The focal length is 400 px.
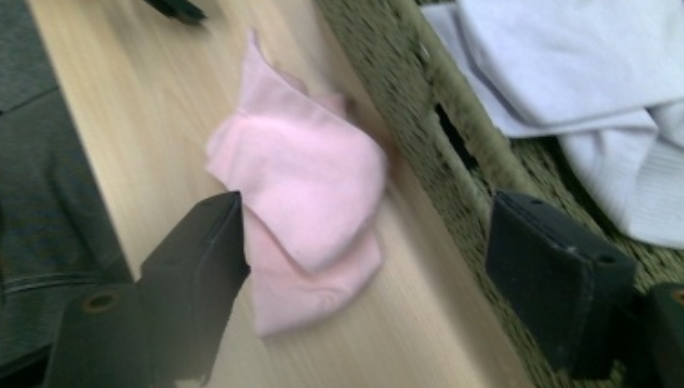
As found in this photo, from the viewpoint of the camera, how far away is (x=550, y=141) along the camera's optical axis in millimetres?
244

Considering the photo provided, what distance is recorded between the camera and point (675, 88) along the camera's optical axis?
21.4 centimetres

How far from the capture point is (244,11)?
0.284 metres

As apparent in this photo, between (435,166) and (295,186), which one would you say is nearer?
(435,166)

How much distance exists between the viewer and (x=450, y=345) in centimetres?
23.2

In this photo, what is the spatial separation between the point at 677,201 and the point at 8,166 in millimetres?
520

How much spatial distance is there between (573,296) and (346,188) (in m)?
0.188

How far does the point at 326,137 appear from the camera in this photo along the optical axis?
0.261 metres

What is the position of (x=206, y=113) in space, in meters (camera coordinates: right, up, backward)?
(-0.095, 0.056, -0.273)

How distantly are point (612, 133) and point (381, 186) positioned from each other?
13.0cm

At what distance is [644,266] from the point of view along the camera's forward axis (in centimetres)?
22.8

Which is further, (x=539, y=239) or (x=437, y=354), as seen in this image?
(x=437, y=354)

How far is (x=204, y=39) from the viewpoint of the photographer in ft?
0.929

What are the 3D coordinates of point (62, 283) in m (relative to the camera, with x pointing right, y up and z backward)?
(-0.257, -0.082, -0.352)

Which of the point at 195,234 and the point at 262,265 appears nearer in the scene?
the point at 195,234

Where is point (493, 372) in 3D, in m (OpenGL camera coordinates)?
(0.087, -0.102, -0.228)

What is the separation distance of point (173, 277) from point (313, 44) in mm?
239

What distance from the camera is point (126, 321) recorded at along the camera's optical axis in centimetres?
6.0

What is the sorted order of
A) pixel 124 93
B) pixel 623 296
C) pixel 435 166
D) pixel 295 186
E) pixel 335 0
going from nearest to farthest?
pixel 623 296 < pixel 435 166 < pixel 335 0 < pixel 295 186 < pixel 124 93

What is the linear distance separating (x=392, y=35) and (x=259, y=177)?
13.2 cm

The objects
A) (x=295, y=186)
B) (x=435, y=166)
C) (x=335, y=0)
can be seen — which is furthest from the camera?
(x=295, y=186)

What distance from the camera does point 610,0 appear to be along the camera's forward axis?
9.25 inches

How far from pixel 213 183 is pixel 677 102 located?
273 millimetres
